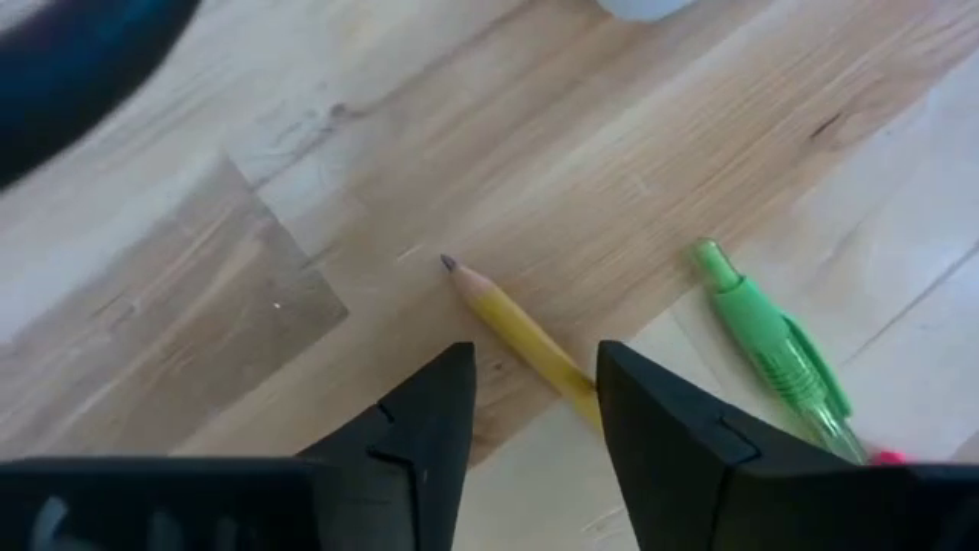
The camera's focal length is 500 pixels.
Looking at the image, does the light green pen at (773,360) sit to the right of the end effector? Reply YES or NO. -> YES
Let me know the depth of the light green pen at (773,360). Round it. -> 4 inches
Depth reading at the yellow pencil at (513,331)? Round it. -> 4 inches
